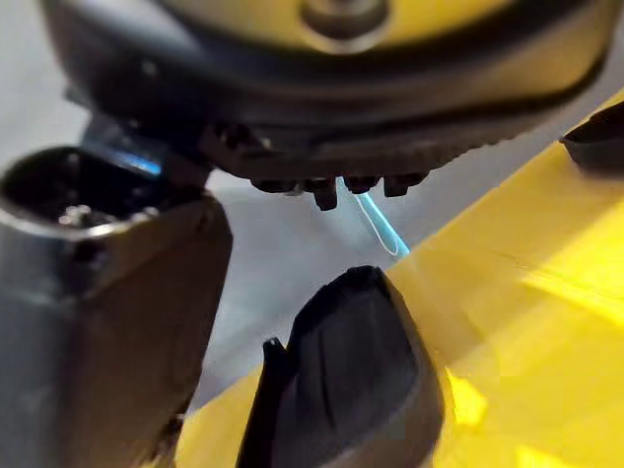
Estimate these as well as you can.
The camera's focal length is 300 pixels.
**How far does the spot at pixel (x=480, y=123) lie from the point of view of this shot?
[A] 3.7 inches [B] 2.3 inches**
B

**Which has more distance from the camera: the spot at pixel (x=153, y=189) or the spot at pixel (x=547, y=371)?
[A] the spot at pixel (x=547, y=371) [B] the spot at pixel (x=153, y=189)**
A

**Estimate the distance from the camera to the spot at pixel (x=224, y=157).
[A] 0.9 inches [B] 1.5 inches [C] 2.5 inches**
C

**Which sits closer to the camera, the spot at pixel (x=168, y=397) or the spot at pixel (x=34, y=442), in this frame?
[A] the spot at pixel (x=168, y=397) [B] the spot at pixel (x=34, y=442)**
B

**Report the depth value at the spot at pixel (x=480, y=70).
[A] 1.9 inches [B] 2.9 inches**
A

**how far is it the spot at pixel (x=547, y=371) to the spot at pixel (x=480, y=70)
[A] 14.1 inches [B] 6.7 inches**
B

